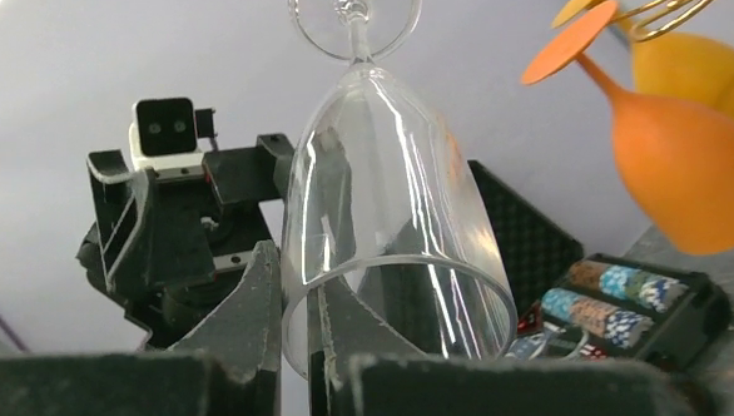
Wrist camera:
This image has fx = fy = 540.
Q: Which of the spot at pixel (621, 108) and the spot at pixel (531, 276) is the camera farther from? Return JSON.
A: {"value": "spot at pixel (531, 276)"}
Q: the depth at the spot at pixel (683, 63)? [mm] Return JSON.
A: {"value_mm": 437}
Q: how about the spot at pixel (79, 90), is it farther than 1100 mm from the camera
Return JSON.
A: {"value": false}
